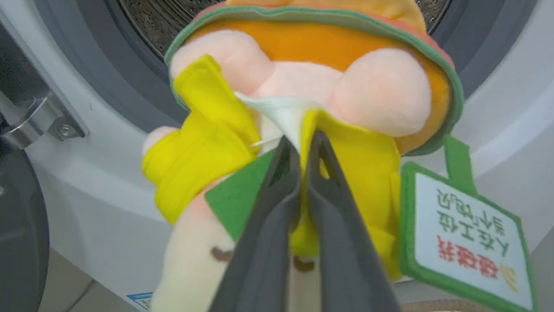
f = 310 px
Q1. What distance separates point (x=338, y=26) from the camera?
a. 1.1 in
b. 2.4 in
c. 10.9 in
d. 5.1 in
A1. d

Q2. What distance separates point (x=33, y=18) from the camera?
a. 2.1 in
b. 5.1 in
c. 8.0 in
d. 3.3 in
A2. c

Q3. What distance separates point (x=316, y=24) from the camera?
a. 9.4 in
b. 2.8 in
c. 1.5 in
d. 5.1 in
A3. d

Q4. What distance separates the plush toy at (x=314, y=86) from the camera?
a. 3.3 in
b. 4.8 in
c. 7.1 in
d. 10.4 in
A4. b

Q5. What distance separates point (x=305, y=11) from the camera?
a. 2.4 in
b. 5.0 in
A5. b

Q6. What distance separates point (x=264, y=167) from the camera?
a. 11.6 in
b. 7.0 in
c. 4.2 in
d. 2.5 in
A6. c

